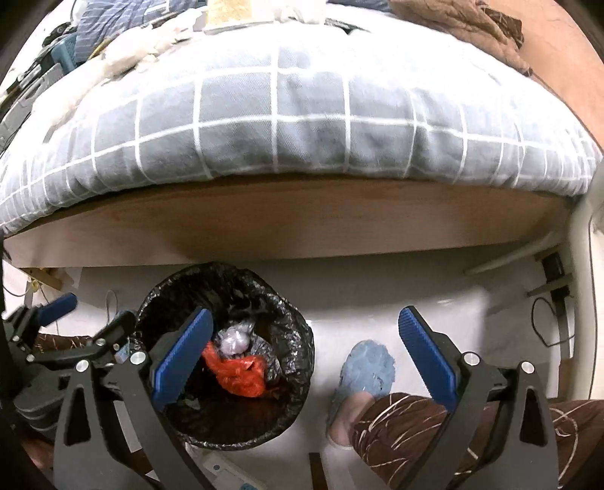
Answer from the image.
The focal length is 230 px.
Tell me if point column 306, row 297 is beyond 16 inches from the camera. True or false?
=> true
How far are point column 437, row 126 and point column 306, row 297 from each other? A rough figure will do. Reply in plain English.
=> About 19 inches, straight-line.
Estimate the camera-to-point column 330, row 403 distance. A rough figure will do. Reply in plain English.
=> I'd estimate 18 inches.
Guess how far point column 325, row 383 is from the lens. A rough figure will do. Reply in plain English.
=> I'd estimate 19 inches.
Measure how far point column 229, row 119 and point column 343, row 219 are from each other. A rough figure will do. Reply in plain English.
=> I get 6 inches.
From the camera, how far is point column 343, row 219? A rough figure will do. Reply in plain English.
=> 10 inches.
